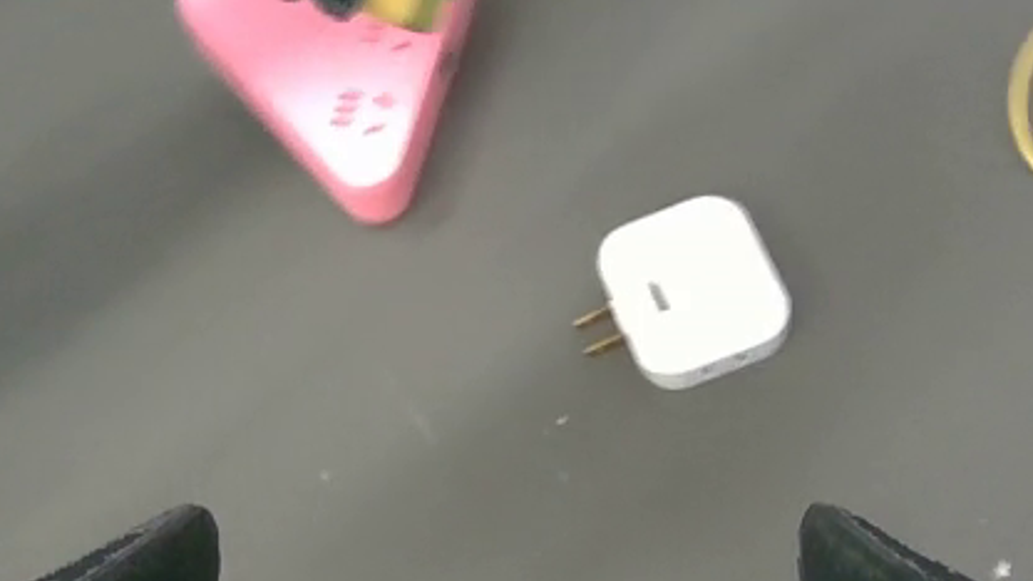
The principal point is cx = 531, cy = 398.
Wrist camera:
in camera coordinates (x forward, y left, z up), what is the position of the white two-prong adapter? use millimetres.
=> [353, -59, 39]
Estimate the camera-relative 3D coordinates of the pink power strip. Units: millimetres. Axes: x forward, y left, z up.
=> [396, 73, 125]
